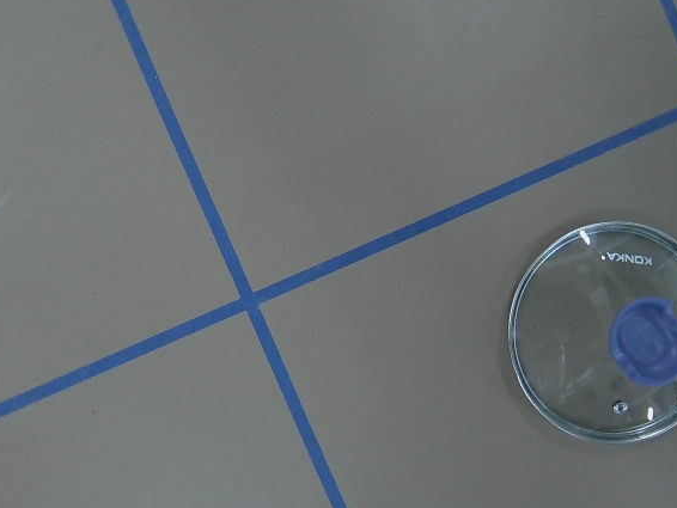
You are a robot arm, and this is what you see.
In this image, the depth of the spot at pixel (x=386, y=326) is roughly 43 centimetres.
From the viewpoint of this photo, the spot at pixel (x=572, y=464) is 44 centimetres away.
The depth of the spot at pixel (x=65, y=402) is 42 centimetres.
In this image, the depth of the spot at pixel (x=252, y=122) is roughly 42 centimetres.
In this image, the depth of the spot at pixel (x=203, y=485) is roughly 43 centimetres.
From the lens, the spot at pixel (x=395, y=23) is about 43 centimetres away.
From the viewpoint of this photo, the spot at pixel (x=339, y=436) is 43 centimetres away.
